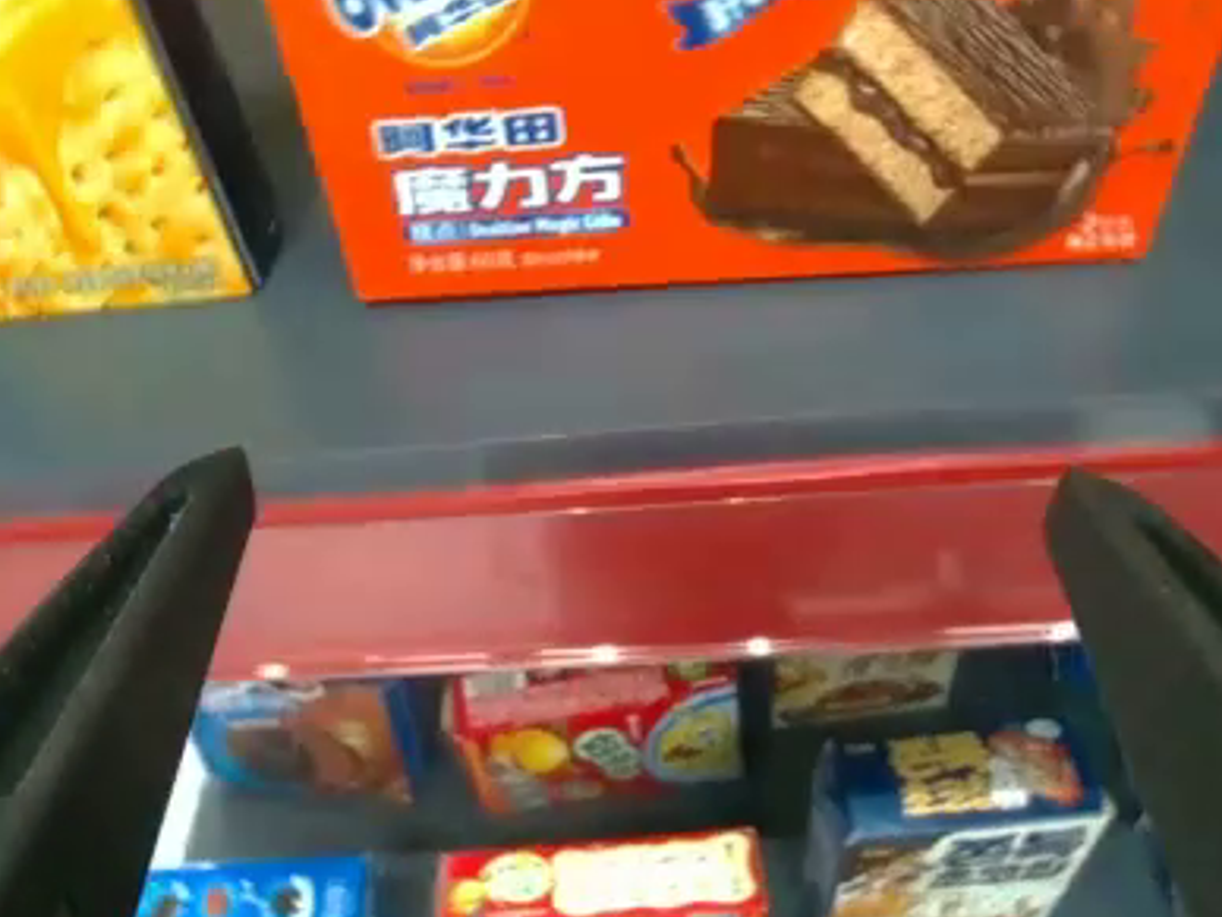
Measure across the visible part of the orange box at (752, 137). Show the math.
True size ≈ 18.3 cm
Opposite edges: (310, 137), (1185, 137)
Apparent size = 1185 - 310 = 875 px
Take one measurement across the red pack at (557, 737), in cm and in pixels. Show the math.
True size ≈ 14.7 cm
Opposite edges: (459, 745), (735, 723)
Apparent size = √((735 - 459)² + (745 - 723)²) = 277 px
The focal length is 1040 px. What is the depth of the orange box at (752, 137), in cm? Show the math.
Depth = focal length · true size / apparent size = 1040 · 18.3 / 875 = 21.8 cm
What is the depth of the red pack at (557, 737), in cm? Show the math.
Depth = focal length · true size / apparent size = 1040 · 14.7 / 277 = 55.2 cm
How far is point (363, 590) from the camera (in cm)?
21.9
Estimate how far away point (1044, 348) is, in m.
0.22
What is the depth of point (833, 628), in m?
0.22
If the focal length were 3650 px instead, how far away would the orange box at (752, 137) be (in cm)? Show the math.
Depth = focal length · true size / apparent size = 3650 · 18.3 / 875 = 76.3 cm
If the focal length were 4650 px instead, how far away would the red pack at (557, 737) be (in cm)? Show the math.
Depth = focal length · true size / apparent size = 4650 · 14.7 / 277 = 246.8 cm
